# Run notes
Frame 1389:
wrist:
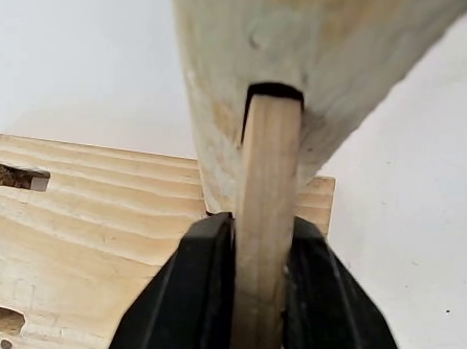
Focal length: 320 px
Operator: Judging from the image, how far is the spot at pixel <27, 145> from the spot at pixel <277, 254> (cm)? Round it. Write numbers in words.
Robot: Fifteen centimetres.
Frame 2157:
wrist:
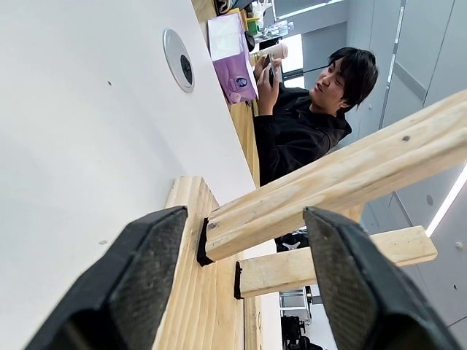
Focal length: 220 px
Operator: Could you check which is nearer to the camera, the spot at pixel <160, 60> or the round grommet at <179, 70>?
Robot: The spot at pixel <160, 60>.
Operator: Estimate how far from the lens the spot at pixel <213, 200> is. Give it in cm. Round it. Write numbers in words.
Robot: Twenty-three centimetres.
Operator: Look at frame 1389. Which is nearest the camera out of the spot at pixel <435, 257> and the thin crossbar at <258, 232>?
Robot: The thin crossbar at <258, 232>.
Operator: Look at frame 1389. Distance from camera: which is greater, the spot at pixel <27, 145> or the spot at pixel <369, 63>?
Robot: The spot at pixel <27, 145>.
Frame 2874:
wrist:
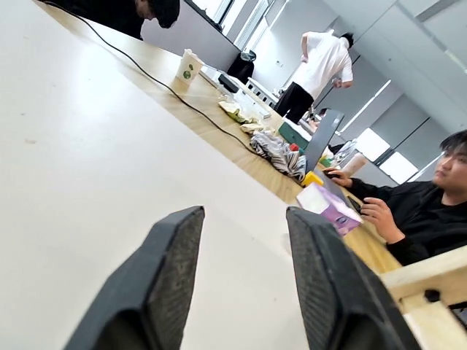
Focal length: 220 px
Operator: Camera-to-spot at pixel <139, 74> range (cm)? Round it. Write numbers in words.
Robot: Fifty-six centimetres.
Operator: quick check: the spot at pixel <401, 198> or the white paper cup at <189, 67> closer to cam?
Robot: The white paper cup at <189, 67>.
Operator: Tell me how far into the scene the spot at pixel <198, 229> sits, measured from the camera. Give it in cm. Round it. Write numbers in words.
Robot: Nine centimetres.
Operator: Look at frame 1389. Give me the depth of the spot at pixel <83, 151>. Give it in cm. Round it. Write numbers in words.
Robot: Sixteen centimetres.
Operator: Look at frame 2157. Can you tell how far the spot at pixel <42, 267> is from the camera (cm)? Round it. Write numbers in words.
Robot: Ten centimetres.
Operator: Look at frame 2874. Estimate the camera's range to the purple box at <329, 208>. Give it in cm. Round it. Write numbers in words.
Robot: Fifty centimetres.
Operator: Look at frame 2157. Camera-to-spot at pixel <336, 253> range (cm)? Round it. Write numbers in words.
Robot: Seven centimetres.
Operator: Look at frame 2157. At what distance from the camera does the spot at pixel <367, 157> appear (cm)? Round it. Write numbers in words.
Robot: Fifteen centimetres.
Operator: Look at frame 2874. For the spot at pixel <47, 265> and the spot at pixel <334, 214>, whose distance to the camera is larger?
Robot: The spot at pixel <334, 214>.
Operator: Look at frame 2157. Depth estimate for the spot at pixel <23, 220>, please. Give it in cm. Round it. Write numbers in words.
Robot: Nine centimetres.
